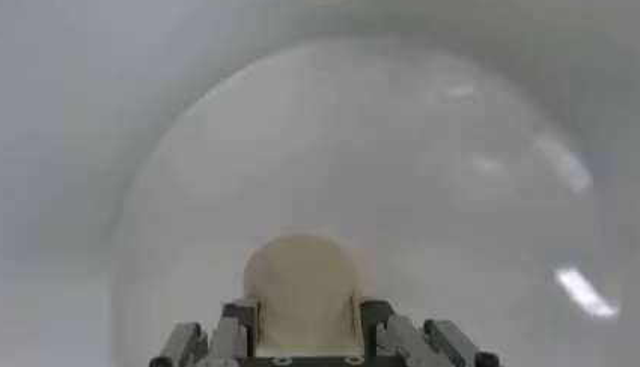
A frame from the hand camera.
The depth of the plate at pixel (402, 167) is 31.9 cm.
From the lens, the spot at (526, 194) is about 32.4 cm away.
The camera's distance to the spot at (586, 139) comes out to 34.5 cm.
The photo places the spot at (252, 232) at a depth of 30.3 cm.
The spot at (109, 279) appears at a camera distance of 29.1 cm.
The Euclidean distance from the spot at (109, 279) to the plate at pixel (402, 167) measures 19.4 cm.
